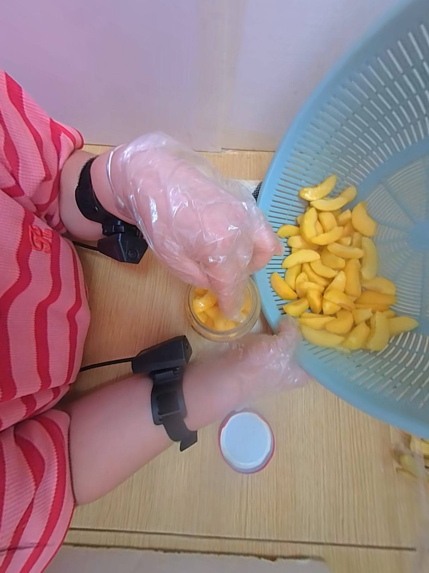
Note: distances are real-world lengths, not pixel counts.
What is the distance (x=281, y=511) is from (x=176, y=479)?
0.454 feet

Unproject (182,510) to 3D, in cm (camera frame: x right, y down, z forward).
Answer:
(-4.2, 28.6, 26.6)

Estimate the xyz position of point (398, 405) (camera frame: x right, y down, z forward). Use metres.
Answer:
(0.146, 0.094, 0.164)

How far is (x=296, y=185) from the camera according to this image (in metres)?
0.284

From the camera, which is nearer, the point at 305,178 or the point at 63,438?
the point at 63,438

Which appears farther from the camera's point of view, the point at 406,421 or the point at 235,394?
the point at 235,394

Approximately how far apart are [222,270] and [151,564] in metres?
0.353

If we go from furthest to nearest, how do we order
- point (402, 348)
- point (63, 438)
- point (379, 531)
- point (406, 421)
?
point (379, 531), point (402, 348), point (63, 438), point (406, 421)

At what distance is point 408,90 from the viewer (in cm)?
19.7

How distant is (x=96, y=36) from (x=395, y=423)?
67.7cm

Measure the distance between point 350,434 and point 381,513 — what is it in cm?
9.5

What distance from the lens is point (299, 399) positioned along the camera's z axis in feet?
0.944

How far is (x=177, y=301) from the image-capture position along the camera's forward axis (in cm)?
31.3

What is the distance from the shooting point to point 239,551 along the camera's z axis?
0.838ft

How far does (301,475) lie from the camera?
271mm

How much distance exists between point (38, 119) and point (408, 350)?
452 millimetres

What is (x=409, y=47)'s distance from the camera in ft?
0.546

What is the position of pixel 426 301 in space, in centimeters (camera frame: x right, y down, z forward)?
(23.4, 1.6, 22.8)

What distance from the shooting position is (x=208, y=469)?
0.901 ft

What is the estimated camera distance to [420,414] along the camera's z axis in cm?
15.4

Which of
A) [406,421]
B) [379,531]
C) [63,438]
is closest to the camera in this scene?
[406,421]

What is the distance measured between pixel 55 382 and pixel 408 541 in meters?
0.460

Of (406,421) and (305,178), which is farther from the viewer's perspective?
(305,178)
